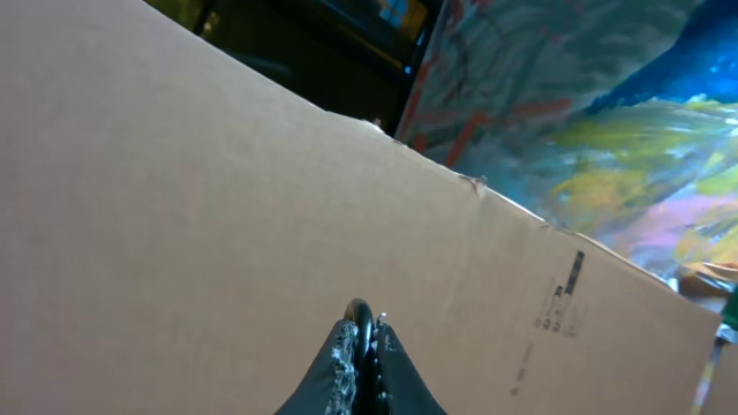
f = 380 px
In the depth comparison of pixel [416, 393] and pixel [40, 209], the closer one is pixel [416, 393].
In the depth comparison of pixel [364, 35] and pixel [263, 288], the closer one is pixel [263, 288].
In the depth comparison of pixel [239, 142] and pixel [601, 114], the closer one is pixel [239, 142].
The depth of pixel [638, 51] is 1239 mm.
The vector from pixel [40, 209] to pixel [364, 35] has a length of 2383 mm.
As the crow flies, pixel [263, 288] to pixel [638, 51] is 1475 mm.
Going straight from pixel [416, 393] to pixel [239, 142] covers 272 mm.
